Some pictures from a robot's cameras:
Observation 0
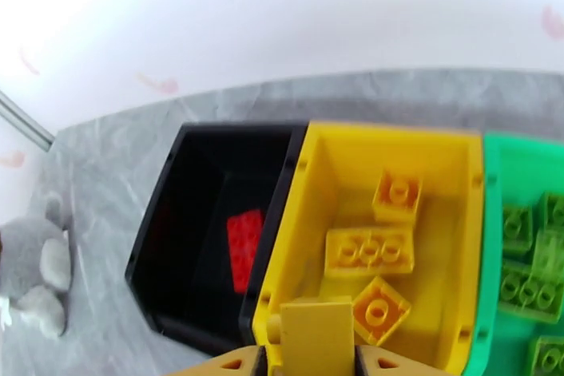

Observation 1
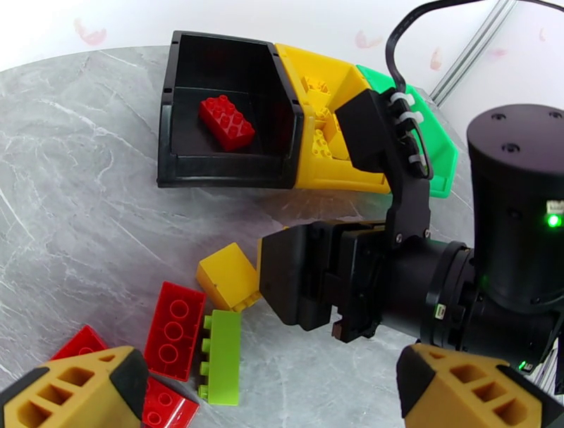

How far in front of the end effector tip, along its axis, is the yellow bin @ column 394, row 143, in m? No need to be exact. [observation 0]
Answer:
Something like 0.15 m.
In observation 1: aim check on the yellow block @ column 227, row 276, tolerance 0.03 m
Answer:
No.
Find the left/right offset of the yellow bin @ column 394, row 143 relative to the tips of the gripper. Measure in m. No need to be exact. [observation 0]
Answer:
Something like 0.06 m right.
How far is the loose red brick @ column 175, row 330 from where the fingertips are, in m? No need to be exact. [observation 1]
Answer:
Distance is 0.12 m.
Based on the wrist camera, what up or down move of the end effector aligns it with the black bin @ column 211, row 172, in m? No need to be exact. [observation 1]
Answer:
Roughly 0.01 m up.
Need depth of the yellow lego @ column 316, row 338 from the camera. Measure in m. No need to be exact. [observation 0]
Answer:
That's 0.08 m.
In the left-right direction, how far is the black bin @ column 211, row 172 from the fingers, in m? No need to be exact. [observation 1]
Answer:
Roughly 0.05 m left for the black bin @ column 211, row 172.
